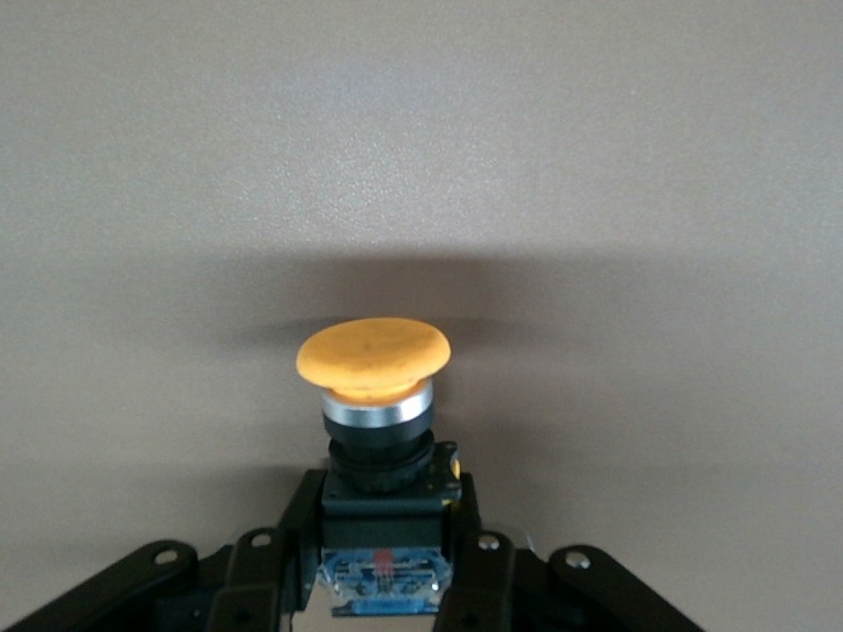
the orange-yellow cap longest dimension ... 4 cm
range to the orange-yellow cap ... 13 cm
